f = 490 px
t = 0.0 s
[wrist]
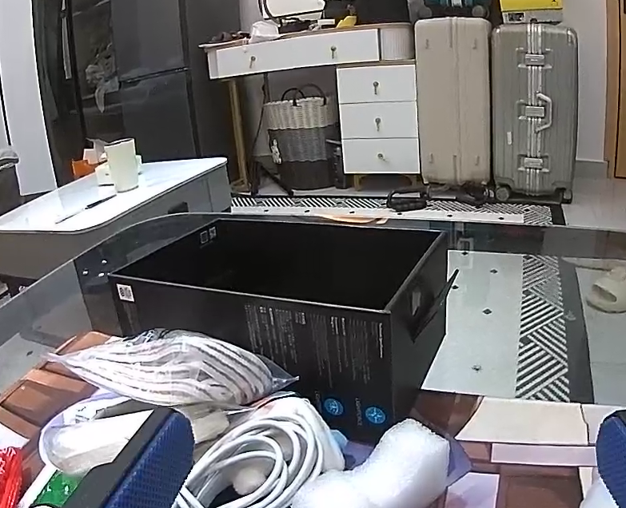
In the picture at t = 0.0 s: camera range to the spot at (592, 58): 1.910 metres
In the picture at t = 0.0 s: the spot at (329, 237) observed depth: 0.331 metres
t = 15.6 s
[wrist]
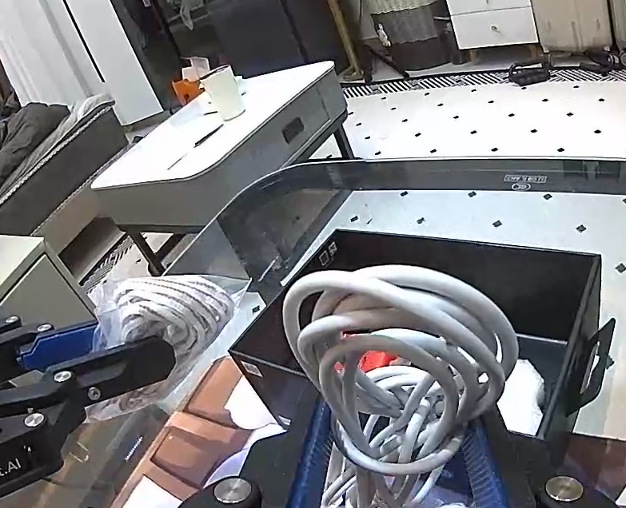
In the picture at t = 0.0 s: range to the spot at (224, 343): 0.213 metres
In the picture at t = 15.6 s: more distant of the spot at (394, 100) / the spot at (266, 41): the spot at (266, 41)
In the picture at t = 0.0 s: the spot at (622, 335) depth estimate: 0.908 metres
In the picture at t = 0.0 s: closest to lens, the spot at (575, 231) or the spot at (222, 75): the spot at (575, 231)
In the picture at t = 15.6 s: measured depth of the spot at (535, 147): 1.242 metres
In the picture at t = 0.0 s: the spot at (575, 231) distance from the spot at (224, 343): 0.412 metres
